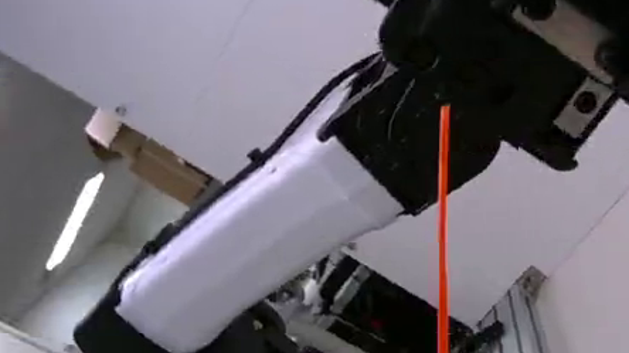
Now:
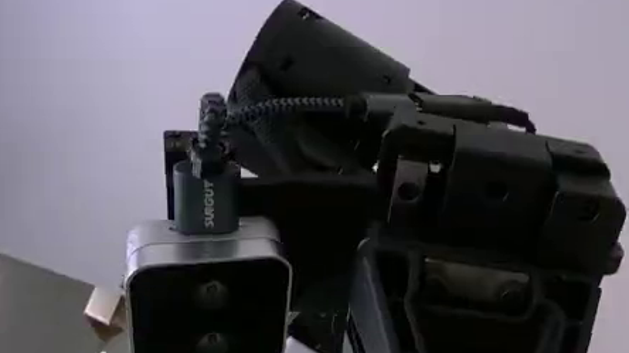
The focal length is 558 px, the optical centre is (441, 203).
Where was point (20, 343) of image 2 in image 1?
[19, 148]
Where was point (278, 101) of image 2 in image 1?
moved
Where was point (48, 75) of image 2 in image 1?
out of view
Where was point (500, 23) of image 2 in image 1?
out of view
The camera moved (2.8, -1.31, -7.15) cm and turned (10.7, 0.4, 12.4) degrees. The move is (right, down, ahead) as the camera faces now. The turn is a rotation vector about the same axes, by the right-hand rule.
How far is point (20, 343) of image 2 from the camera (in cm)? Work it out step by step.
Match in image 1: (19, 148)
Lens distortion: small
With the camera's turn undone = (19, 148) rotated by (-10.7, -0.4, -12.4) degrees = (16, 346)
Shift in x = 16 - 20 = -4 px, too small to triangulate
Depth by eye ≈ 330.0 cm
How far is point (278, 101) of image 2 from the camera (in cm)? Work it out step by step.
Match in image 1: it moved, so can't triangulate
Depth by eye ≈ 20.7 cm
